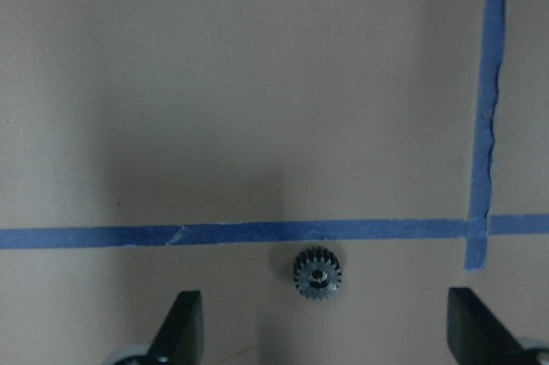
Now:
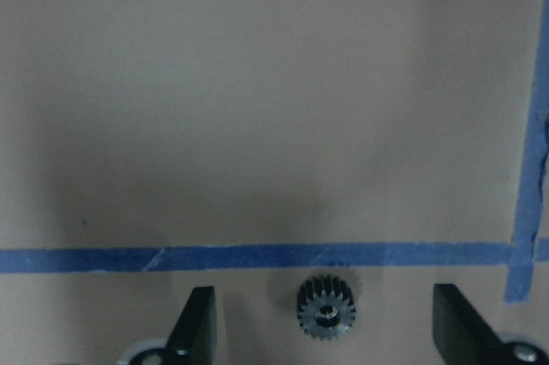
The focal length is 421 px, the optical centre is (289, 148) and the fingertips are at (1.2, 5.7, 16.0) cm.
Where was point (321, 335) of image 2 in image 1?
[313, 295]
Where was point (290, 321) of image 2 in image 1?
[288, 283]
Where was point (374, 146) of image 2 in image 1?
[354, 140]
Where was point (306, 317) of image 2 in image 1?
[301, 279]
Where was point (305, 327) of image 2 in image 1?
[300, 288]
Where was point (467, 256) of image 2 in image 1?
[432, 230]
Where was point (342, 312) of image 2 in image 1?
[330, 276]
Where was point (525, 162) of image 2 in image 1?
[475, 152]
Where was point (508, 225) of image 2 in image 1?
[464, 204]
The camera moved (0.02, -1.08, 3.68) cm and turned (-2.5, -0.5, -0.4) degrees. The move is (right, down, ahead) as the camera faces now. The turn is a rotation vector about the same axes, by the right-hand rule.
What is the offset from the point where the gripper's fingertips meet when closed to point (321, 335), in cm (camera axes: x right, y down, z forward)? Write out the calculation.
In image 1: (313, 295)
Lens distortion: small
Corrected for the turn = (313, 295) rotated by (2.5, 0.5, 0.4) degrees = (315, 275)
Parallax in y = 275 − 335 = -60 px
Pixels from centre = 275 − 148 = 127 px
Depth = (focal length × move down − pixels from centre × move ahead) ÷ parallax = (421 × (-1.08) − 127 × 3.68) ÷ (-60) = (-454.68 − 467.36) ÷ (-60) = -922.04 ÷ (-60) = 15.4 cm
Right of the camera = (x − centre x) × depth ÷ focal length = (321 − 289) × 15.4 ÷ 421 = 1.2 cm
Down from the camera = (y − centre y) × depth ÷ focal length = (335 − 148) × 15.4 ÷ 421 = 6.8 cm
Offset = (right, down, depth) − fingertips = (1.2, 6.8, 15.4) − (1.2, 5.7, 16.0) = (0.0, 1.1, -0.6) cm
If I closed now, would that point be between the fingertips? maybe
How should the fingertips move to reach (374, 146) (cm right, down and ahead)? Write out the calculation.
In image 1: (354, 140)
Lens distortion: small
Corrected for the turn = (354, 140) rotated by (2.5, 0.5, 0.4) degrees = (358, 122)
Parallax in y = 122 − 146 = -24 px
Pixels from centre = 122 − 148 = -26 px
Depth = (focal length × move down − pixels from centre × move ahead) ÷ parallax = (421 × (-1.08) − (-26) × 3.68) ÷ (-24) = (-454.68 − (-95.68)) ÷ (-24) = -359 ÷ (-24) = 15.0 cm
Right of the camera = (x − centre x) × depth ÷ focal length = (374 − 289) × 15.0 ÷ 421 = 3.0 cm
Down from the camera = (y − centre y) × depth ÷ focal length = (146 − 148) × 15.0 ÷ 421 = -0.1 cm
Offset = (right, down, depth) − fingertips = (3.0, -0.1, 15.0) − (1.2, 5.7, 16.0) = (1.8, -5.8, -1.0) cm
If I closed now, would that point be between the fingertips? no
